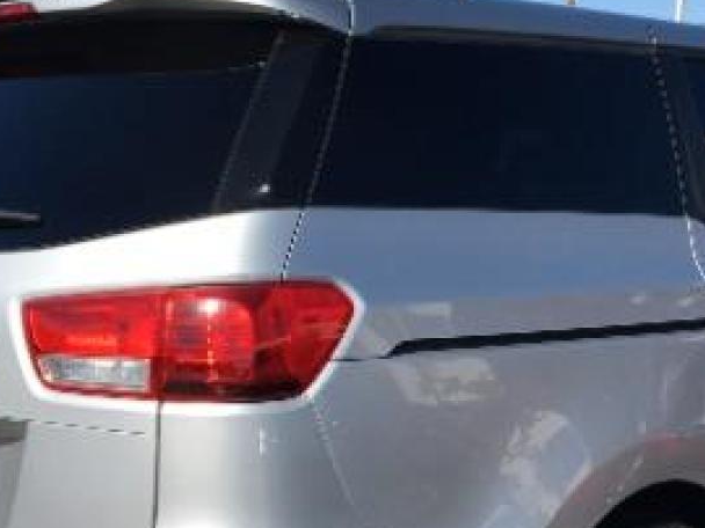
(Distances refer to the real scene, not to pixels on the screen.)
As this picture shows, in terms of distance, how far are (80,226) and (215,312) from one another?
349mm

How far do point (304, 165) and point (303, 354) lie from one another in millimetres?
349

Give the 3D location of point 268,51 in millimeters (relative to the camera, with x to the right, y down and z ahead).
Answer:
(-150, -383, 2669)

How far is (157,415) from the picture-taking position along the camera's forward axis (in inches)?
93.0

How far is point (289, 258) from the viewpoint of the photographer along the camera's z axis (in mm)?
2417

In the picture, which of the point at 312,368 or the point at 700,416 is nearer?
the point at 312,368

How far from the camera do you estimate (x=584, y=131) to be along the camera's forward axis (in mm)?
3046

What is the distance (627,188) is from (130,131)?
41.7 inches

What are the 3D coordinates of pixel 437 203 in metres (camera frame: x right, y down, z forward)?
(0.16, -0.11, 2.68)

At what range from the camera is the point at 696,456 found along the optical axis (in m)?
2.94

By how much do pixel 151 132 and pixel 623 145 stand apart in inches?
41.3

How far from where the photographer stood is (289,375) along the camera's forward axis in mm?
2372

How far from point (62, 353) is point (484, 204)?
32.9 inches

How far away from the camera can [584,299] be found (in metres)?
2.79

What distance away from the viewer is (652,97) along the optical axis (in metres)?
3.24

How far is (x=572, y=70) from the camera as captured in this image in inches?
122

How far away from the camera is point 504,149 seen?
287 cm

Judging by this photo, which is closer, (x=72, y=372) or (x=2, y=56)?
(x=72, y=372)

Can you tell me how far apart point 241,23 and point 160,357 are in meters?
0.70

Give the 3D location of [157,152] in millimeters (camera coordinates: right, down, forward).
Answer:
(-344, -196, 2607)

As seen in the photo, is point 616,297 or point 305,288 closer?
point 305,288
